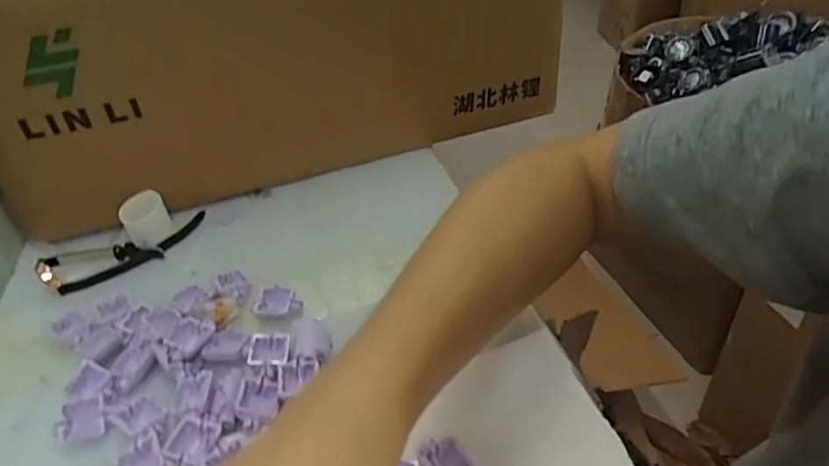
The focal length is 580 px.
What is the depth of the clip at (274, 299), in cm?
33.3
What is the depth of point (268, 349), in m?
0.301
